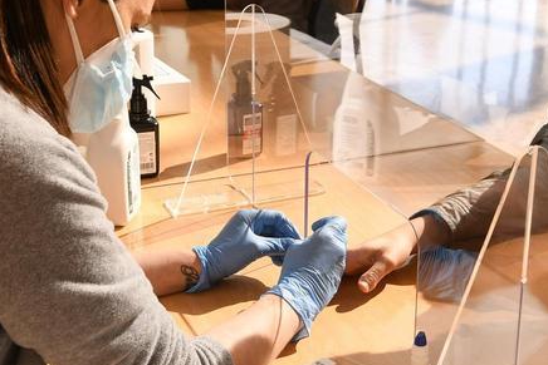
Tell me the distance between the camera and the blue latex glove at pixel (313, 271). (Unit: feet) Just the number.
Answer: 4.2
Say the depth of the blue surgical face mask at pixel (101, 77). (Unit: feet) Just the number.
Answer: 4.2
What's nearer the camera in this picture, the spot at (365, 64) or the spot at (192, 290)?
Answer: spot at (192, 290)
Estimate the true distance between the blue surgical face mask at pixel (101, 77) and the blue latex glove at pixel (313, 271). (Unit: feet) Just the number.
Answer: 1.0
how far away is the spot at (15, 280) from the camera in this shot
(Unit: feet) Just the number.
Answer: 3.2
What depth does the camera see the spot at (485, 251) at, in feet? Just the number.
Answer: 3.7
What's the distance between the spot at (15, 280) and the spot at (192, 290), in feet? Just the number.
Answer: 1.4
